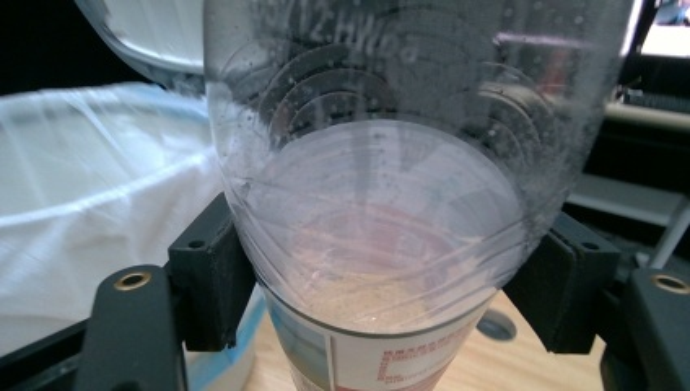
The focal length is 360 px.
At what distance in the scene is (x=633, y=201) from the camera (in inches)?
57.10

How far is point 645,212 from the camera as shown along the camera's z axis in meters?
1.42

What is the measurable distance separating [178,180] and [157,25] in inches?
7.32

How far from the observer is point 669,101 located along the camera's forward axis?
1.25 meters

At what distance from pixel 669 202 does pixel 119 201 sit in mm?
1812

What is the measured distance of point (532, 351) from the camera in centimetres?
38.0

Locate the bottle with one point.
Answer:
(383, 202)

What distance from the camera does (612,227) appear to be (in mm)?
1744

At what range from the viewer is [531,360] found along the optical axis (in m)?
0.37

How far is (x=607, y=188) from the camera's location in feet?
5.00

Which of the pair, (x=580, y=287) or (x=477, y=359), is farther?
(x=477, y=359)

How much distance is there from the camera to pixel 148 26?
28.5cm

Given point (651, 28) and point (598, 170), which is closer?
point (651, 28)

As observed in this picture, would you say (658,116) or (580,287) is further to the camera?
(658,116)

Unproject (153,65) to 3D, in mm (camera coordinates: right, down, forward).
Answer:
(-164, -111, 302)

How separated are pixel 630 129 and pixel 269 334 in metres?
1.43

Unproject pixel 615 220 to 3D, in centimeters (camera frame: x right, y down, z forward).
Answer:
(133.4, 12.6, 172.4)

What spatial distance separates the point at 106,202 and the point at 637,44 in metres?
1.81
